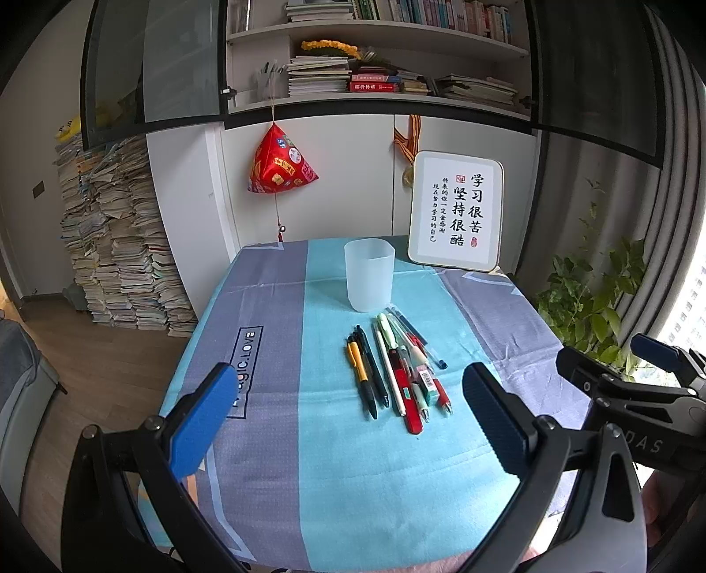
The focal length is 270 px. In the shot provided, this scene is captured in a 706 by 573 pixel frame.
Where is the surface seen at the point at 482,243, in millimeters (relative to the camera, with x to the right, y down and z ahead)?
(259, -90, 504)

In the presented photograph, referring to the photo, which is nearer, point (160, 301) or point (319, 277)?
point (319, 277)

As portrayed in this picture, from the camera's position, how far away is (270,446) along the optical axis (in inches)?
9.39

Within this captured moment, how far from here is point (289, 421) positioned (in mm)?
266

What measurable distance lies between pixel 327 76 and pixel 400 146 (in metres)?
0.318

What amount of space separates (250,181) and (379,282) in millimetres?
534

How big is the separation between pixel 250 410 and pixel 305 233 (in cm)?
66.5

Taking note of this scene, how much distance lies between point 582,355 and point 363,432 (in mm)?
221

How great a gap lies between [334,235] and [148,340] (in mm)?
1072

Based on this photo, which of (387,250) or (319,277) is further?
(319,277)

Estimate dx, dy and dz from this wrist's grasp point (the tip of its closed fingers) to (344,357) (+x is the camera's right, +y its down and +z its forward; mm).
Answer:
(-13, 57, 216)

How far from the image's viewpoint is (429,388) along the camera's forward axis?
279 mm

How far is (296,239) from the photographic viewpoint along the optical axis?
2.838ft

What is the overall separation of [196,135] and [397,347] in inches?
30.16

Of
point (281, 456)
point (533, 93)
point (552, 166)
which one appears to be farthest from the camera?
point (552, 166)

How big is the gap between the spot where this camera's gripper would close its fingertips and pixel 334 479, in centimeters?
17.0

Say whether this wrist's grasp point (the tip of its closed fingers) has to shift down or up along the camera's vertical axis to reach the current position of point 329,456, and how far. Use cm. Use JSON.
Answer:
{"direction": "down", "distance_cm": 13.4}

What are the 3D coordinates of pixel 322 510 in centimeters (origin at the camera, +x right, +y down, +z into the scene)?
(-2.9, 20.2, 18.3)

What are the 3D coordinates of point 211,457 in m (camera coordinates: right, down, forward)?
(-0.153, 0.182, 0.217)

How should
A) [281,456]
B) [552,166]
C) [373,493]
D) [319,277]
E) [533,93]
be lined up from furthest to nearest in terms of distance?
[552,166], [533,93], [319,277], [281,456], [373,493]

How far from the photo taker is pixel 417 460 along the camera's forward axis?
225 millimetres

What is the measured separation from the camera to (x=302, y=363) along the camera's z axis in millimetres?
337

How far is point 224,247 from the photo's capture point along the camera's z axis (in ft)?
2.624

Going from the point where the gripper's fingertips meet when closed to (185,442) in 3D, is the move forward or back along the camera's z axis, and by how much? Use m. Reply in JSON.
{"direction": "back", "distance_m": 0.067}

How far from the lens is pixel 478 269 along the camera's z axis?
514mm

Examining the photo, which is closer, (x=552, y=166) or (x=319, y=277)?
(x=319, y=277)

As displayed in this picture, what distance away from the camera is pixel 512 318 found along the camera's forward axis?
39.7cm
